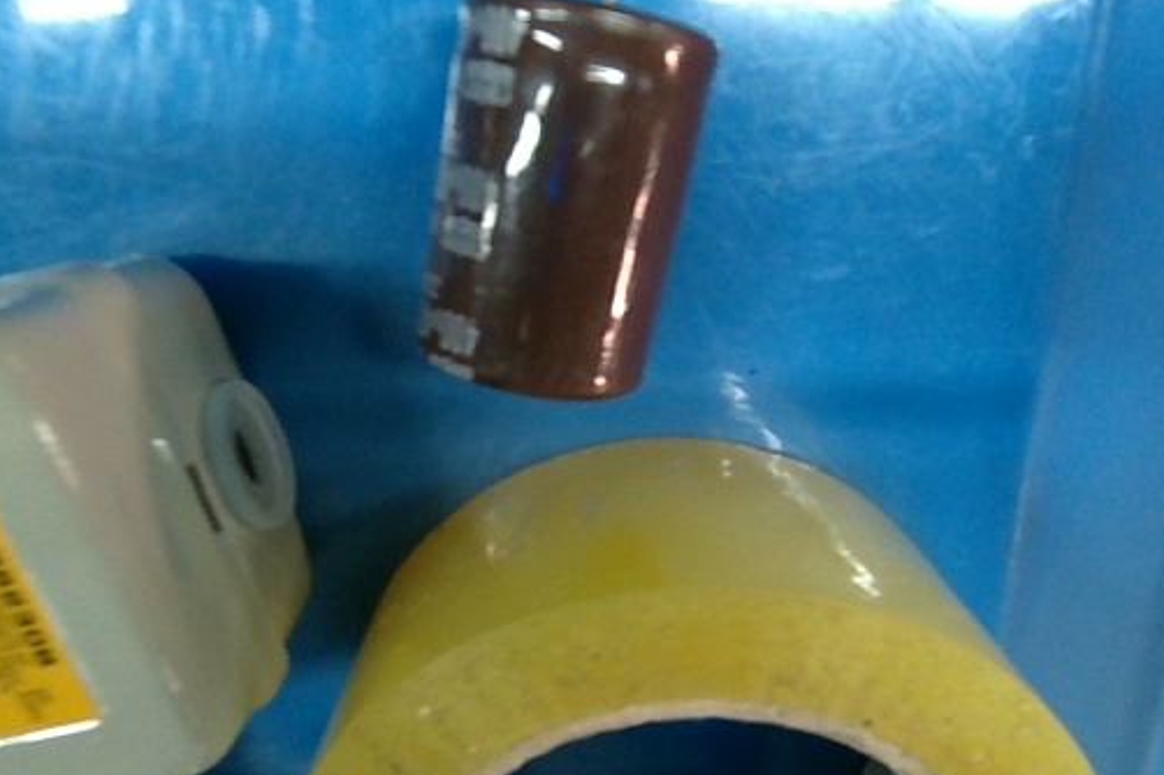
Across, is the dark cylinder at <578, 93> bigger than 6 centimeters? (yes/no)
no
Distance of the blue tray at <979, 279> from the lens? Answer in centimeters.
12.8 centimeters
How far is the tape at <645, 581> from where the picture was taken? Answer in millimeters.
96 millimeters
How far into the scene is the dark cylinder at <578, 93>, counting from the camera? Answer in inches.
3.7 inches
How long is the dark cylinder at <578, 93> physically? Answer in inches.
1.6 inches
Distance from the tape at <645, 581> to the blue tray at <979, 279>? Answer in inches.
2.9 inches
